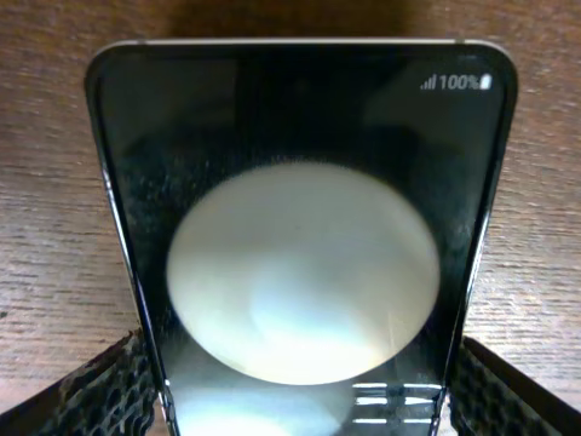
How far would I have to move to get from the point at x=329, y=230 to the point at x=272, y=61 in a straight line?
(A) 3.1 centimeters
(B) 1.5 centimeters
A

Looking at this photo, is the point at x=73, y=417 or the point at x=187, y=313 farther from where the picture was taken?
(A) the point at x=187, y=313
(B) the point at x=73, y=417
A

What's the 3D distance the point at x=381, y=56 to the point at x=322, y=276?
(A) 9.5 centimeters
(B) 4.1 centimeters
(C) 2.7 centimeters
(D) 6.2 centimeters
B

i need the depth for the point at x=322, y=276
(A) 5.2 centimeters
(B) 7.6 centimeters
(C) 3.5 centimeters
B

